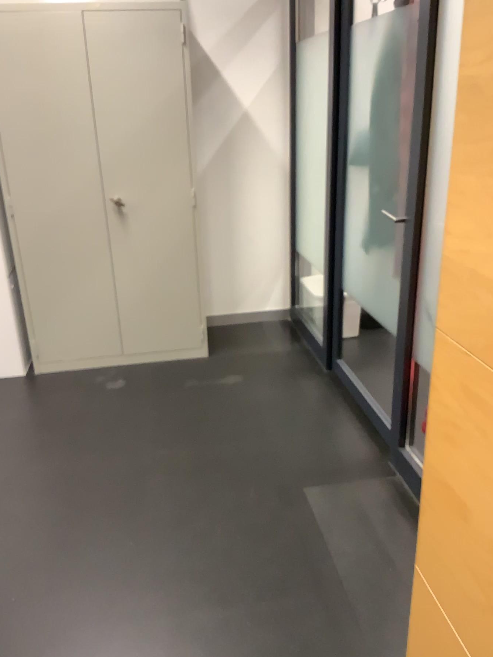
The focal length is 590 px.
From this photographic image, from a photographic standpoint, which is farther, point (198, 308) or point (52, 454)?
point (198, 308)

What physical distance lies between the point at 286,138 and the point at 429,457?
3.01 m

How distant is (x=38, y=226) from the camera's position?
10.3 ft

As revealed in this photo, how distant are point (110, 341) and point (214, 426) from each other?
3.27ft

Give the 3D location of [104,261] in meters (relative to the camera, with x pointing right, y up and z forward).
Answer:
(-0.78, 0.37, 3.26)

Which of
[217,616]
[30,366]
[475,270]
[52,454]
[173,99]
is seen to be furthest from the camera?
[30,366]

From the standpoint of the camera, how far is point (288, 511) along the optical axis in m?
2.19

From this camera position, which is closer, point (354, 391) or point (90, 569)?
point (90, 569)

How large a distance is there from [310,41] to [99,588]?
10.3 ft

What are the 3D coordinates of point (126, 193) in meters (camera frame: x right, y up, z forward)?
(-0.64, 0.72, 3.14)

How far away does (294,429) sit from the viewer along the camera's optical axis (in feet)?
8.99

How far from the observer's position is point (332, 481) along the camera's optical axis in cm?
236

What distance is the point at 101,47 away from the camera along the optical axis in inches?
113

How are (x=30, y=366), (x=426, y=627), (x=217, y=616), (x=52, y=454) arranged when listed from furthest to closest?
(x=30, y=366) → (x=52, y=454) → (x=217, y=616) → (x=426, y=627)

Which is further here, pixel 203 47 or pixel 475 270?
pixel 203 47

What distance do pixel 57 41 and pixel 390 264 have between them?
1920mm

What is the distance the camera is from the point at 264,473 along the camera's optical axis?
2428mm

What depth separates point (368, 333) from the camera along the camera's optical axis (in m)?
3.68

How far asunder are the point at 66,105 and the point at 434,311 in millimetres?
2090

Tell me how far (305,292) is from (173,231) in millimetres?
1131

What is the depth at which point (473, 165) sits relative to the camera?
81cm

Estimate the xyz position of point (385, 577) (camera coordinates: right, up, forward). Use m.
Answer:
(0.44, -0.80, 1.89)

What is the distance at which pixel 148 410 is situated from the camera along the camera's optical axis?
2936 millimetres
